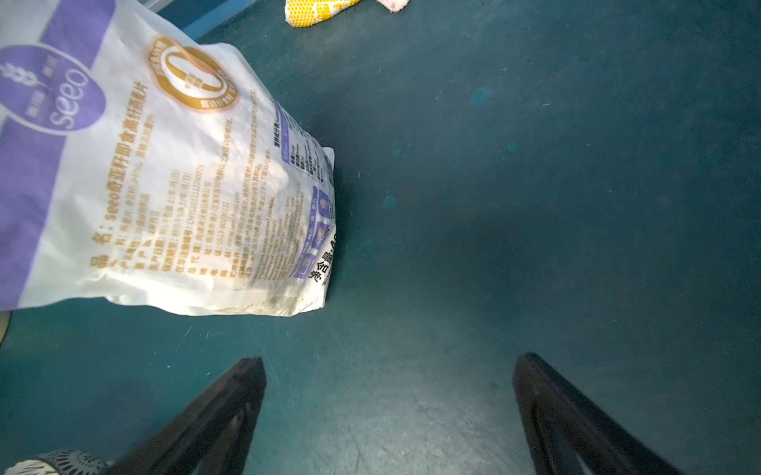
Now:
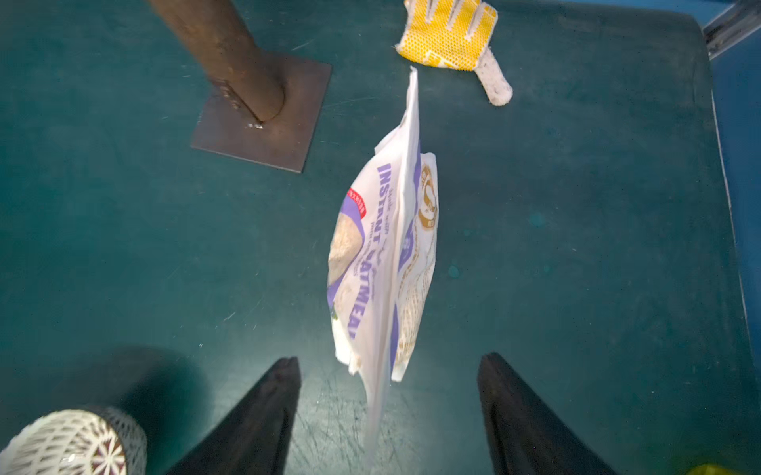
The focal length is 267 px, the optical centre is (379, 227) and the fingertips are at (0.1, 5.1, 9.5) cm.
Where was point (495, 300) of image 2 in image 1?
[450, 214]
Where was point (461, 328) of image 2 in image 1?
[413, 266]
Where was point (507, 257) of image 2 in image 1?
[453, 156]
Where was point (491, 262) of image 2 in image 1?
[434, 171]
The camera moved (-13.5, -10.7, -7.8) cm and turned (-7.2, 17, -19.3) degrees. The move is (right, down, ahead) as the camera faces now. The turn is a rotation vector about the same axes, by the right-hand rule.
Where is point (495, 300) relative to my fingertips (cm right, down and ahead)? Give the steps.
Match in image 1: (450, 214)
Lens distortion: small
Corrected for the turn = (450, 214) rotated by (7.2, -17, 19.3) degrees = (377, 192)
Shift in x = 377 - 495 = -118 px
Pixels from centre = 377 - 379 = -2 px
Depth = (focal length * move right - pixels from centre * move ahead) / shift = (267 * (-13.5) - (-2) * (-7.8)) / (-118) = (-3604.5 - 15.6) / (-118) = -3620.1 / (-118) = 30.7 cm
Right of the camera ≈ 13.4 cm
Down from the camera ≈ 7.8 cm
From the fingertips = (right, down, depth) - fingertips = (13.4, 7.8, 30.7) - (0.1, 5.1, 9.5) = (13.3, 2.7, 21.2) cm
Between the fingers? no
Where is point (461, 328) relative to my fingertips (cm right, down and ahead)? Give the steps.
Match in image 1: (413, 266)
Lens distortion: small
Corrected for the turn = (413, 266) rotated by (7.2, -17, 19.3) degrees = (325, 228)
Shift in x = 325 - 461 = -136 px
Pixels from centre = 325 - 379 = -54 px
Depth = (focal length * move right - pixels from centre * move ahead) / shift = (267 * (-13.5) - (-54) * (-7.8)) / (-136) = (-3604.5 - 421.2) / (-136) = -4025.7 / (-136) = 29.6 cm
Right of the camera ≈ 9.1 cm
Down from the camera ≈ 10.4 cm
From the fingertips = (right, down, depth) - fingertips = (9.1, 10.4, 29.6) - (0.1, 5.1, 9.5) = (9.0, 5.3, 20.1) cm
Between the fingers? no
